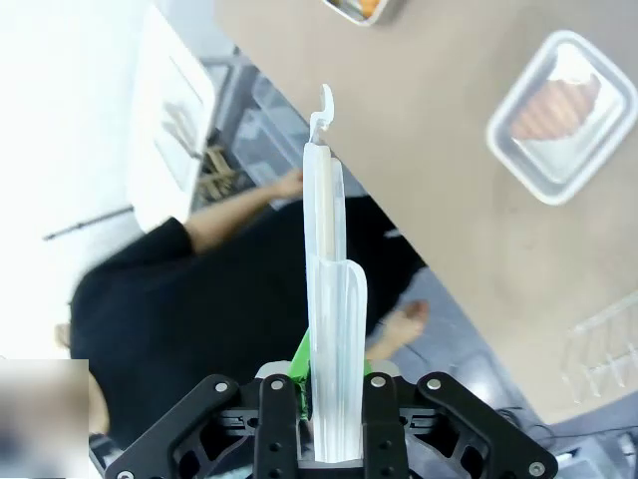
The spot at (241,152) is how far from the camera? Answer in a sentence.
The distance between the lens and the spot at (241,152) is 2442 millimetres.
How far does the spot at (578,325) lie from the point of view of this shot? Answer in a sentence.
The spot at (578,325) lies at roughly 435 millimetres from the camera.
Looking at this photo, what's the depth of the spot at (261,141)? Answer in a sentence.
From the lens, the spot at (261,141) is about 2228 millimetres away.
Depth of the spot at (352,124) from the viewer? Answer in a sentence.
The distance between the lens and the spot at (352,124) is 622 millimetres.
I'd like the distance from the camera to the spot at (157,408). Answer in a sentence.
The estimated depth of the spot at (157,408) from the camera is 478 millimetres.
Tell me which of the spot at (99,100) and the spot at (316,109) is more distant from the lens. Answer in a sentence.
From the camera's viewpoint, the farther of the spot at (99,100) and the spot at (316,109) is the spot at (99,100).
Compute the norm of the vector from the spot at (578,325) to the spot at (99,100). Answer in a sentence.
The 3D distance between the spot at (578,325) and the spot at (99,100) comes to 2400 millimetres.
